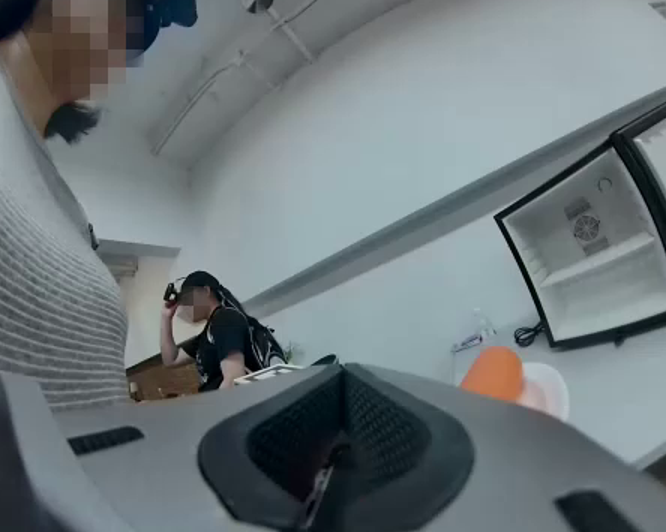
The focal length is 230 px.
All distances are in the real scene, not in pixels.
Based on this photo, what's the distance between the spot at pixel (362, 266) and the spot at pixel (347, 108)? No need to be exact. Reply in plain English.
Estimated: 41 in.
Judging from the image, how far is the spot at pixel (456, 237) from the spot at pixel (395, 225)? No need to be exact. Reply in plain English.
Roughly 13 in.
How far apart, point to point, are the spot at pixel (407, 343) and the spot at pixel (443, 189)? No need to be exact. Reply in plain English.
34 in
What's the z-distance of the spot at pixel (464, 304) from the camera? No need to be exact. Reply in plain English.
Estimated at 42 in.
